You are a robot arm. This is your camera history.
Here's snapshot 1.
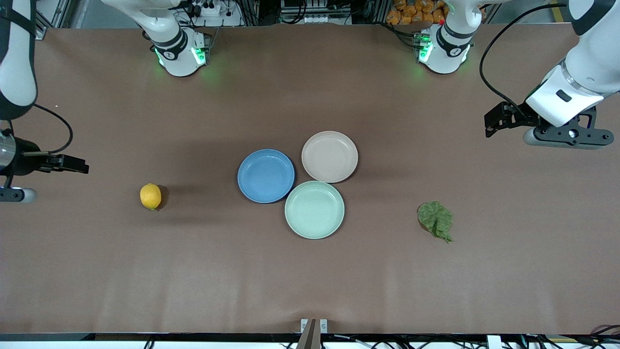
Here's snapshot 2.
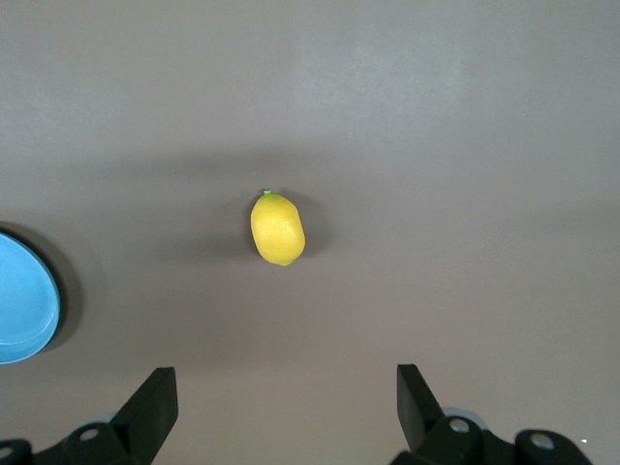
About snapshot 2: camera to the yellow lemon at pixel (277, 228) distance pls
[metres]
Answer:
roughly 0.427m
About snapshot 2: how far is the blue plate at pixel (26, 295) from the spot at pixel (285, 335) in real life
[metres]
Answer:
roughly 0.356m
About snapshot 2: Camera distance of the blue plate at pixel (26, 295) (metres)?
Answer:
roughly 0.500m
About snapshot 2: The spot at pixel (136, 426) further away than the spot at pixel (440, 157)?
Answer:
no
